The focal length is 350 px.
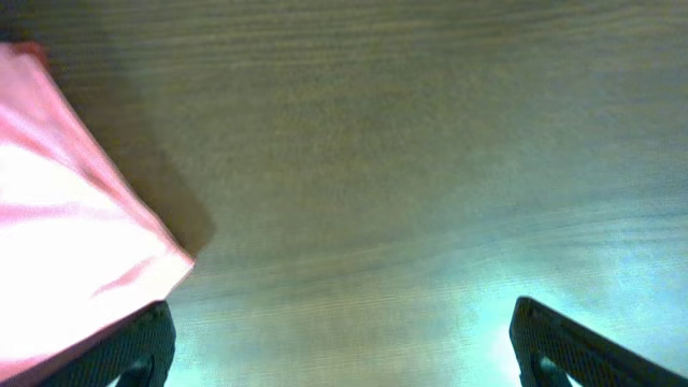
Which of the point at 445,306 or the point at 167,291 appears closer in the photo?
the point at 167,291

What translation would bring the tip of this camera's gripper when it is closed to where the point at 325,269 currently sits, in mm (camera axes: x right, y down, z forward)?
(-14, 24, 173)

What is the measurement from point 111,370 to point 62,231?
0.176 meters

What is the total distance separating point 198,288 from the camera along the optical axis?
0.264m

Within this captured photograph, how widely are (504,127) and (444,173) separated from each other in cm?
5.6

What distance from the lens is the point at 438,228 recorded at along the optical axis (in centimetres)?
26.9

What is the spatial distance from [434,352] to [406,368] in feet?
0.087

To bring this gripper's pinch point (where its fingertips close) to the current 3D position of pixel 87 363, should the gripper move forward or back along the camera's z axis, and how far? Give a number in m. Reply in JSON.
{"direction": "back", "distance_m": 0.031}

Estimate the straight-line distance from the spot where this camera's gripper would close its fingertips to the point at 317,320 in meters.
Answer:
0.192

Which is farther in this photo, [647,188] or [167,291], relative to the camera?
[647,188]

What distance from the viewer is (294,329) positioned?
0.901 ft

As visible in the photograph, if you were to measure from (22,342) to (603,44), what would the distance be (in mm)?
428

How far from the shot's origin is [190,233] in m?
0.258

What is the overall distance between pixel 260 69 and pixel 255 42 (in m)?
0.018

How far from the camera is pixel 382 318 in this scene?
0.911 ft

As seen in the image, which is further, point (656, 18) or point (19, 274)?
point (656, 18)

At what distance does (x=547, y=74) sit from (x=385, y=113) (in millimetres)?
124

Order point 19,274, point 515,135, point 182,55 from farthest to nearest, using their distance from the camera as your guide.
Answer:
point 515,135 → point 182,55 → point 19,274

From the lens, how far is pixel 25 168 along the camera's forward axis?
19.2 cm

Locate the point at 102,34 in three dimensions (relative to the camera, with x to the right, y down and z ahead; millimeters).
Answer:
(-164, -108, 233)

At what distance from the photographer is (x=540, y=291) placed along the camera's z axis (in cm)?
28.2

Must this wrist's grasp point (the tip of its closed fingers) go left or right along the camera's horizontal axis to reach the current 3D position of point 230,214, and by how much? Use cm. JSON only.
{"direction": "left", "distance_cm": 8.3}

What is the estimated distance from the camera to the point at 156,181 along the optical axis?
0.250 m

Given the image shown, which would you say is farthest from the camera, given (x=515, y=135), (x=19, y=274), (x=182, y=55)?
(x=515, y=135)

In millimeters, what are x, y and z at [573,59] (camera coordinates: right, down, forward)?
(169, -99, 255)

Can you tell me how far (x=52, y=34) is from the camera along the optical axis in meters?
0.231

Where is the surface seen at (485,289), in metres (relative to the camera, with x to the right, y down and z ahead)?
(0.113, 0.077, 0.279)
